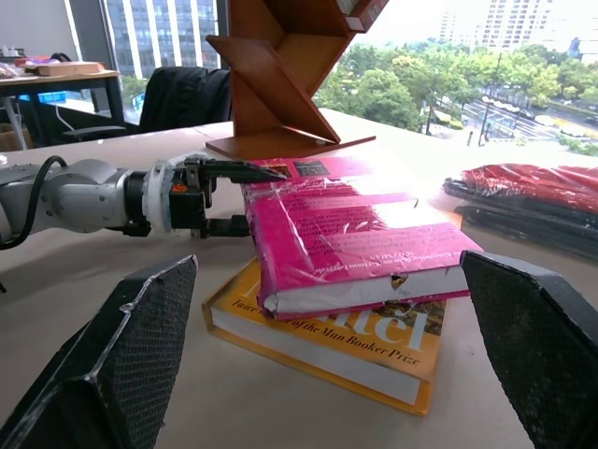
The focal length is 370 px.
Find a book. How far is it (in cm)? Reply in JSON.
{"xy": [378, 353], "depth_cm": 21.7}
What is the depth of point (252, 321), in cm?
24.4
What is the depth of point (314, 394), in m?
0.20
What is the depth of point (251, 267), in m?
0.30
